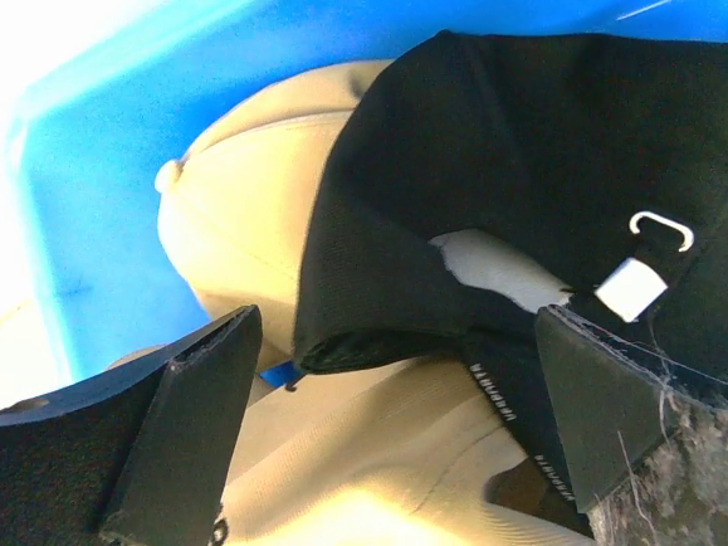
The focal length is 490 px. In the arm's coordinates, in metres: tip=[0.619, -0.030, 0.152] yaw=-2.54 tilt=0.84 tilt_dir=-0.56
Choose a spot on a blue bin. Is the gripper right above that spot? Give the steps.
Blue bin: pixel (297, 8)
Where the gripper would land: (398, 311)
Gap right in the picture ≈ -0.056 m
Gap up in the picture ≈ 0.105 m
Picture right, in the arm's axes = (cos(yaw), sin(yaw)) = (cos(-2.54), sin(-2.54)) = (-0.824, -0.566)
Picture up, in the arm's axes = (-sin(yaw), cos(yaw)) = (0.566, -0.824)
Move = gap right × picture right + gap up × picture up = -0.056 × (-0.824, -0.566) + 0.105 × (0.566, -0.824) = (0.106, -0.055) m
Target = tip + move = (0.619, -0.030) + (0.106, -0.055) = (0.725, -0.085) m
Length of the move = √(0.106² + (-0.055)²) = 0.119 m
Lined up (within 0.02 m)? 0.119 ≥ 0.02, so no
